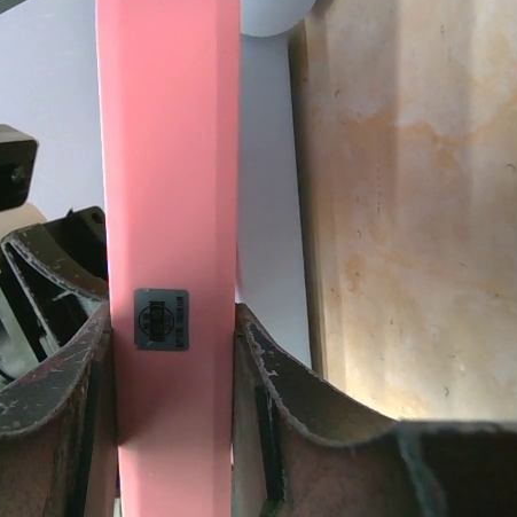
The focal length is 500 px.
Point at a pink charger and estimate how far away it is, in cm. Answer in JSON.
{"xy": [166, 6], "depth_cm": 9.8}
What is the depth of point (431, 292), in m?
0.137
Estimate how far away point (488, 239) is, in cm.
11.5
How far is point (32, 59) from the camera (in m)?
0.723
